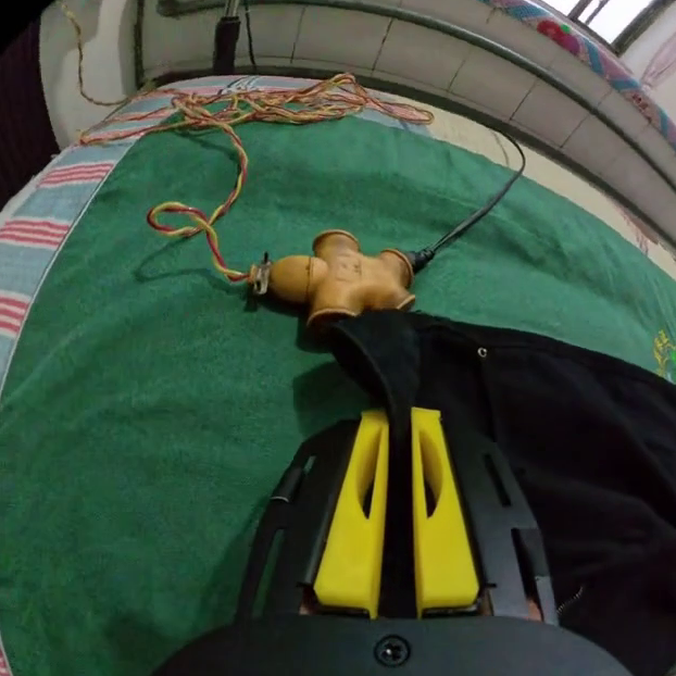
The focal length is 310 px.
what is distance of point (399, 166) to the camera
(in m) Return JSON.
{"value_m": 0.333}
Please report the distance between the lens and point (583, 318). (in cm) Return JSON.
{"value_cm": 30.4}
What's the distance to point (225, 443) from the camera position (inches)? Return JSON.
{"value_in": 7.0}
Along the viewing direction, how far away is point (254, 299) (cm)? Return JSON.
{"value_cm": 22.8}
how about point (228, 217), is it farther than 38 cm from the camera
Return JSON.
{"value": false}
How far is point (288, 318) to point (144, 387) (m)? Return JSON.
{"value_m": 0.110}
